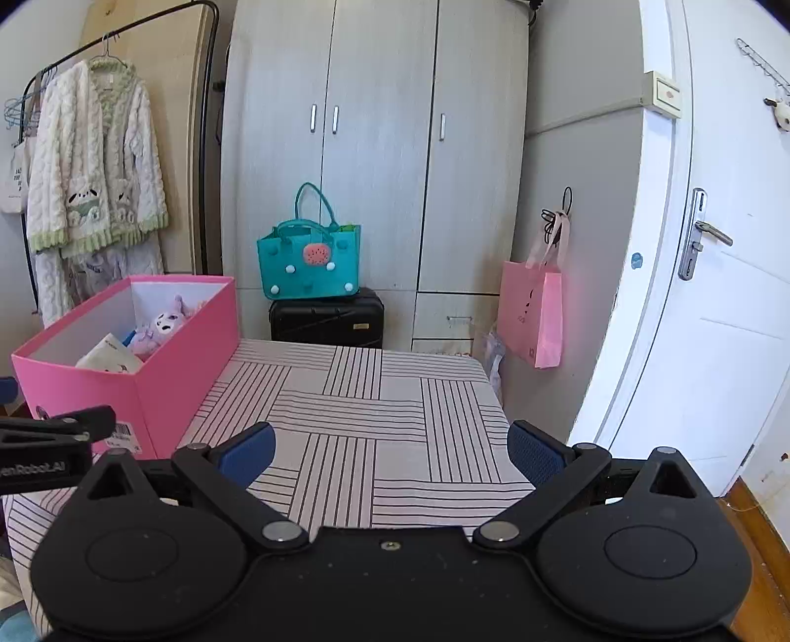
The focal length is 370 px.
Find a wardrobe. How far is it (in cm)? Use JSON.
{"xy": [390, 105], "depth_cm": 103.0}
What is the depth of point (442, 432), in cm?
40.6
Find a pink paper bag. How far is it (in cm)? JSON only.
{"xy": [531, 293], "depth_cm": 99.9}
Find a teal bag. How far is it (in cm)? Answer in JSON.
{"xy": [305, 259], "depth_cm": 103.0}
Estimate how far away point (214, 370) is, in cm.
44.3
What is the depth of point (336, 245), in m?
1.045
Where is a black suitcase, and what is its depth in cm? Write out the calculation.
Location: (352, 322)
Edges: (269, 311), (383, 318)
Size in pixels = sqrt((383 - 269)**2 + (318 - 311)**2) = 114 px
Physical size ~ 34.8 cm
Distance = focal length * physical size / size in pixels = 370 * 34.8 / 114 = 112.9 cm
